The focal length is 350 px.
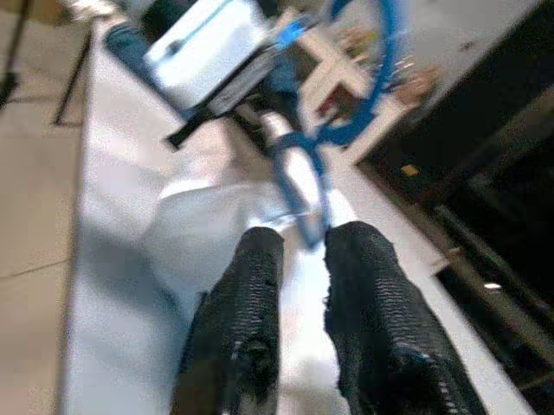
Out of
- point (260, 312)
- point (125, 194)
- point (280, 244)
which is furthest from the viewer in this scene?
point (125, 194)

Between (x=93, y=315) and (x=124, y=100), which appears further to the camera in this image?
(x=124, y=100)

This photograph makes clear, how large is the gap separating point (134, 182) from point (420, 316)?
13.05 inches

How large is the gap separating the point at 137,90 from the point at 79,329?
36.8 centimetres

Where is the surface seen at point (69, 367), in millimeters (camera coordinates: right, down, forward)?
(-118, 92, 198)

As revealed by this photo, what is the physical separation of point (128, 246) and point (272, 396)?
252 millimetres

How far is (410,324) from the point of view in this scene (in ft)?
0.191

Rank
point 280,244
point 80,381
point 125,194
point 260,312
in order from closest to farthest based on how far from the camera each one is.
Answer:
point 260,312, point 280,244, point 80,381, point 125,194

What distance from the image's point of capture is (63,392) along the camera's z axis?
0.617 ft

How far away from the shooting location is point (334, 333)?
3.09 inches

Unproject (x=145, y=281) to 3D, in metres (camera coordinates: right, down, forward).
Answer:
(-0.102, 0.059, 0.270)

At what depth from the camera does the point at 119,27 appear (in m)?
0.477

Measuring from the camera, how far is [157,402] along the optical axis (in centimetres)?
21.4

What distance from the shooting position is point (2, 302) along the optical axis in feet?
2.642

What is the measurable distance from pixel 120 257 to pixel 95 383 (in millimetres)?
95

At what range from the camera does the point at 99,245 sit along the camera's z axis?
0.266 m

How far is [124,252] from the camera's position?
0.276 metres

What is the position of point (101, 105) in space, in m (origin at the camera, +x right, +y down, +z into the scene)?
(-0.204, -0.115, 0.404)

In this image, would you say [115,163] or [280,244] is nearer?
[280,244]

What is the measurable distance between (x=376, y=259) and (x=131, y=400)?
20.0cm

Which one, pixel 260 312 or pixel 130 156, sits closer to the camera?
pixel 260 312

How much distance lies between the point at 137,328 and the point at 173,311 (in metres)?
0.032

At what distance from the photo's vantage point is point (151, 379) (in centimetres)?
22.2
